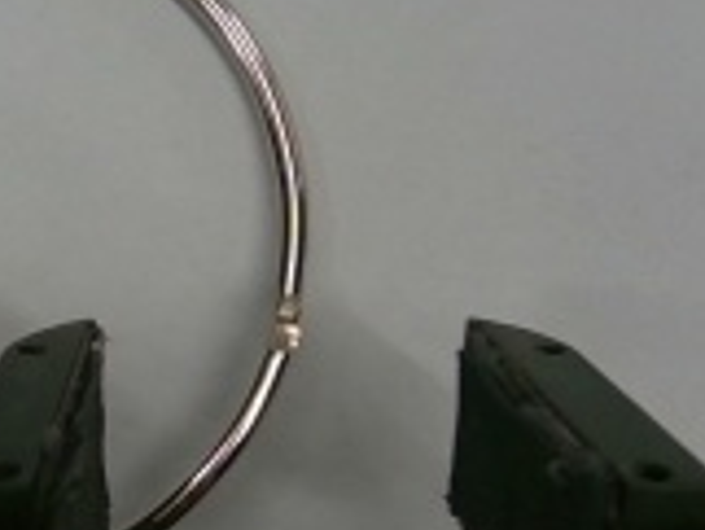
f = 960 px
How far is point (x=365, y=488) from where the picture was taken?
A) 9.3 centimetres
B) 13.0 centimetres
B
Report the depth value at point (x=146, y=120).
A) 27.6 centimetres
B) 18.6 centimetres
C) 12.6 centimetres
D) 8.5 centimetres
C
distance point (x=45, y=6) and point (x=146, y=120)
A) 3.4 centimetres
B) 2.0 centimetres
B
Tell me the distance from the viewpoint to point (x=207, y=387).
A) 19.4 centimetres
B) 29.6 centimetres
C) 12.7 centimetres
C
